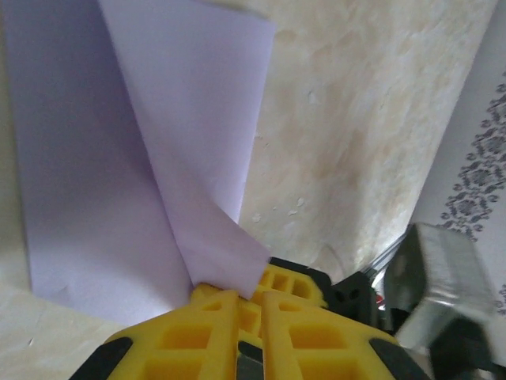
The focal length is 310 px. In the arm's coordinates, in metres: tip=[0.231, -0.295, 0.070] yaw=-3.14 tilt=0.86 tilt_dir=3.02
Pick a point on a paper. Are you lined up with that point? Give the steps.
Paper: at (106, 259)
Where the gripper would land if it went straight down: (142, 226)
Offset right in the image ≈ -0.017 m
Offset up in the image ≈ -0.007 m
Image right, in the arm's axes = (cos(yaw), sin(yaw)) = (cos(-3.14), sin(-3.14)) = (-1.000, -0.002)
Image up, in the arm's axes = (-sin(yaw), cos(yaw)) = (0.002, -1.000)
Move = offset right × image right + offset up × image up = -0.017 × (-1.000, -0.002) + (-0.007) × (0.002, -1.000) = (0.017, 0.007) m
Target = tip + move = (0.231, -0.295) + (0.017, 0.007) = (0.248, -0.288) m
Length of the move = √(0.017² + 0.007²) = 0.018 m
Lined up (within 0.02 m)? 0.018 < 0.02, so yes
